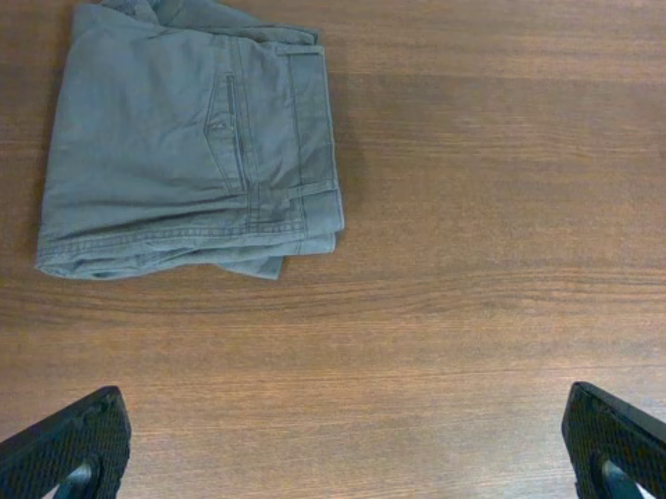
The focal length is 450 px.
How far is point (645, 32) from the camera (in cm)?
58.1
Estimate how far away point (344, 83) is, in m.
0.514
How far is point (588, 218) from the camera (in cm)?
51.0
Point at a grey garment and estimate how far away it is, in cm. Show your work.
Pixel: (192, 171)
Edges: (53, 139), (332, 139)
Apparent size = 332 - 53 = 279 px
Actual size ≈ 27.0 cm
Depth = focal length * actual size / apparent size = 450 * 27.0 / 279 = 43.5 cm
